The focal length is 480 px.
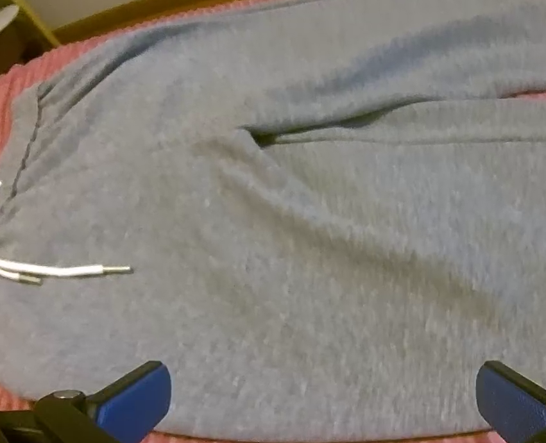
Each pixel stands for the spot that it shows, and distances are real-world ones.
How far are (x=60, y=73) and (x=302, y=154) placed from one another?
343 mm

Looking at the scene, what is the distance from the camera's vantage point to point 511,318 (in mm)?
249

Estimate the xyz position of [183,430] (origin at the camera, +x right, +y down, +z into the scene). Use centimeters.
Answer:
(-5.4, 11.8, 25.6)

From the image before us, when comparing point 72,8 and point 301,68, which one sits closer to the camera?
point 301,68

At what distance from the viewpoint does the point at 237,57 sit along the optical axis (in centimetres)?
48.3

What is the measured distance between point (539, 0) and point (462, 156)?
0.273m

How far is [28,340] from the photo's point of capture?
0.981 feet

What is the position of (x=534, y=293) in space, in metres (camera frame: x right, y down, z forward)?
(0.153, 0.042, 0.253)

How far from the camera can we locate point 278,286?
0.297 meters

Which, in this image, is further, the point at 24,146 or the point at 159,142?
the point at 24,146

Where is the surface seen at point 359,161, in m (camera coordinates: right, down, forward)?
(0.062, -0.044, 0.342)

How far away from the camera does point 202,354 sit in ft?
0.924

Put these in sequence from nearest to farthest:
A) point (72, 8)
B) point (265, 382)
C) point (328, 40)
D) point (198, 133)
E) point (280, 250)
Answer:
point (265, 382), point (280, 250), point (198, 133), point (328, 40), point (72, 8)

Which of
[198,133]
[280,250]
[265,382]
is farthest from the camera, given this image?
[198,133]

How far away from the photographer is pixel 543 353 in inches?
9.04

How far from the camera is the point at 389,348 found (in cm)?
26.1

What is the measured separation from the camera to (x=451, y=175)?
32.4cm

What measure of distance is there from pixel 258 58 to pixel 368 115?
151 millimetres

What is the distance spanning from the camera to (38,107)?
0.507 metres

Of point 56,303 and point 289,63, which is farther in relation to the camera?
point 289,63

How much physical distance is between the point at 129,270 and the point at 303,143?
0.522 feet

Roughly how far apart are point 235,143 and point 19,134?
296mm

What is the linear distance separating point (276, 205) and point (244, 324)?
3.33 inches
